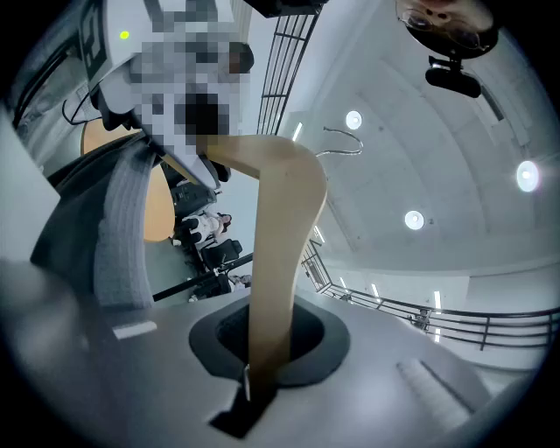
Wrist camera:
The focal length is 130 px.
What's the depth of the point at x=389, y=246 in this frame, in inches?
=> 160.4 inches
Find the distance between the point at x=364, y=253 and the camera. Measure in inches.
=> 205.5 inches
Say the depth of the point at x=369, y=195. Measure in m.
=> 4.265 metres
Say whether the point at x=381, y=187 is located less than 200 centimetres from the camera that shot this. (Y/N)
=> N
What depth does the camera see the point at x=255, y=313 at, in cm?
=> 7.2 centimetres
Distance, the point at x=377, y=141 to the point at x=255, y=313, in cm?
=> 491.3 centimetres
